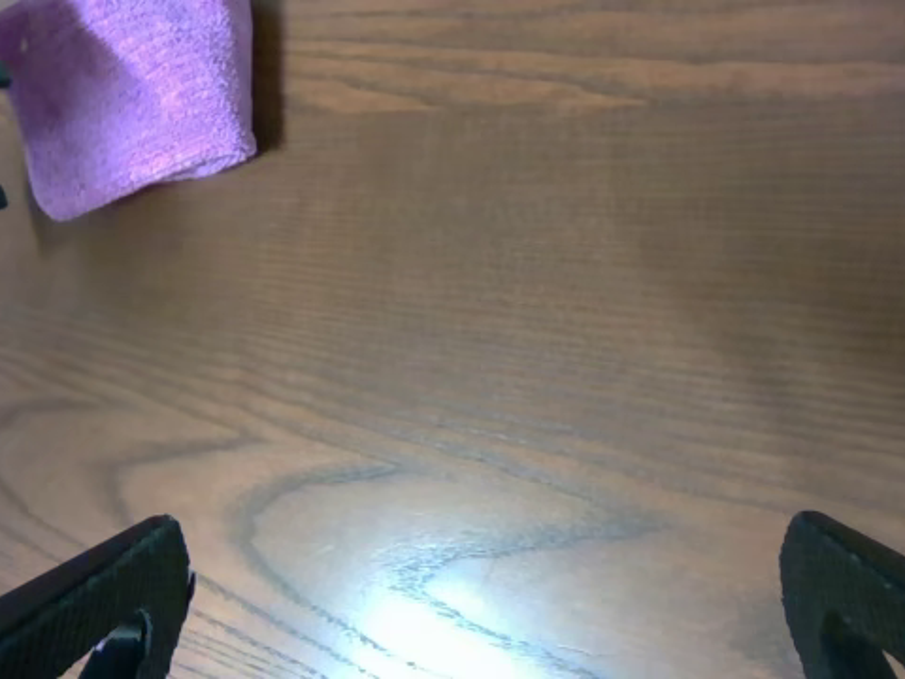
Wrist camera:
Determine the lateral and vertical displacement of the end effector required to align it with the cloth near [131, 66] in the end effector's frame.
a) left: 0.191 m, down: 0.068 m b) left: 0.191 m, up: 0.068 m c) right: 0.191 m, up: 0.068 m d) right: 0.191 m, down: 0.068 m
b
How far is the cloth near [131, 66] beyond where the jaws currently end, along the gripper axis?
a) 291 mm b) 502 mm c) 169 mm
a
